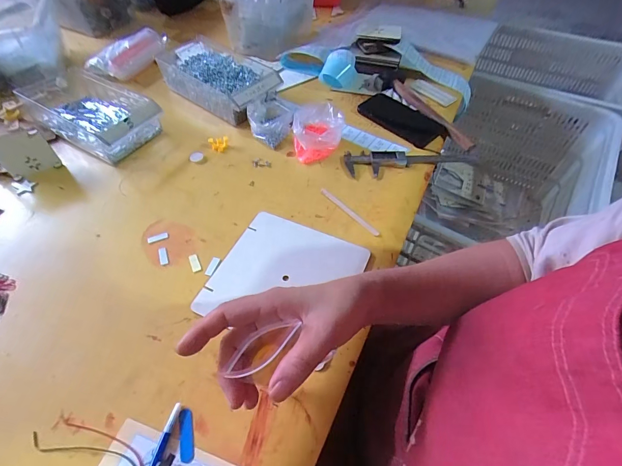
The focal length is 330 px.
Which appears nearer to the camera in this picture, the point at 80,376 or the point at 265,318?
the point at 265,318

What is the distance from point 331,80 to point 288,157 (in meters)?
0.24

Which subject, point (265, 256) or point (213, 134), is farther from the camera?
point (213, 134)

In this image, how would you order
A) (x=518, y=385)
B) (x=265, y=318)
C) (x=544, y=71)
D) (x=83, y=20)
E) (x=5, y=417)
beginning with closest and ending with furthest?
(x=518, y=385), (x=265, y=318), (x=5, y=417), (x=83, y=20), (x=544, y=71)

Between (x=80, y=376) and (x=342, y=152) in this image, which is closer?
(x=80, y=376)

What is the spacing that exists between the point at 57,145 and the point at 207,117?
27.8 cm

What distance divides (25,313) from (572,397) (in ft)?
1.81

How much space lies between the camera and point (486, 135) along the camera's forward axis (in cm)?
108.1

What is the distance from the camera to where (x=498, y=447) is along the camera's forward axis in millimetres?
217

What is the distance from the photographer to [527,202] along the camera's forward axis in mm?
1044

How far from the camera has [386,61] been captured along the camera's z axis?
744mm

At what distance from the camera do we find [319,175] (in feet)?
1.86

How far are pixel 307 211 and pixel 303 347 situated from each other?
11.05 inches

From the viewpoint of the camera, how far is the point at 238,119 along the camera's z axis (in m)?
0.64

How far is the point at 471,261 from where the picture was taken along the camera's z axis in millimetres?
352

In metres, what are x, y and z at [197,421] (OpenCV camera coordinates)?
(-0.117, 0.194, 0.345)

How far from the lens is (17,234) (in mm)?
495

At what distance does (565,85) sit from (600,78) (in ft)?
0.34

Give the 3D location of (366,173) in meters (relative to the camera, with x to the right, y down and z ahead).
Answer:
(0.095, -0.102, 0.573)

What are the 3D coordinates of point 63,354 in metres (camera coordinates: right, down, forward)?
(-0.283, 0.139, 0.383)

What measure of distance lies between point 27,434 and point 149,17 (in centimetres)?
109.4

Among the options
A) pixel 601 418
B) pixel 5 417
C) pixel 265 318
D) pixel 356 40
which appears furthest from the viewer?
pixel 356 40

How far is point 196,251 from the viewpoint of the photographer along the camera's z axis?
474 mm
